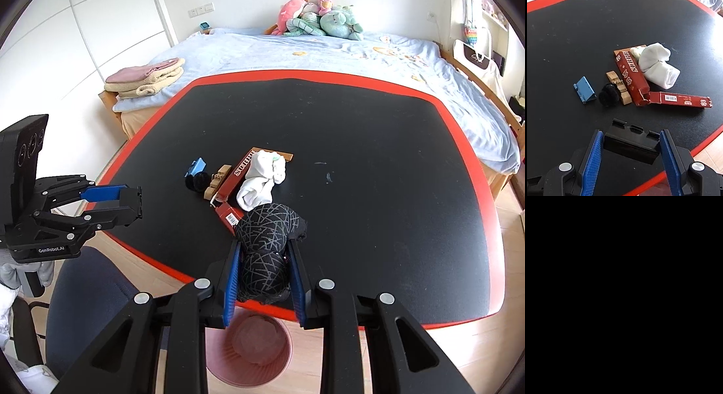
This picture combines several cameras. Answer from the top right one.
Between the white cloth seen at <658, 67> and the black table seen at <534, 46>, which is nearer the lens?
white cloth
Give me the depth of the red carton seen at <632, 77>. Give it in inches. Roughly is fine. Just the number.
9
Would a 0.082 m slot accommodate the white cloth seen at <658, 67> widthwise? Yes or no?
Yes
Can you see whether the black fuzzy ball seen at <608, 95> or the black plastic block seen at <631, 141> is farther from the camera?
black fuzzy ball
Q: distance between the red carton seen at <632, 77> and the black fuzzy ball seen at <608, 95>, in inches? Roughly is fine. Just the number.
2
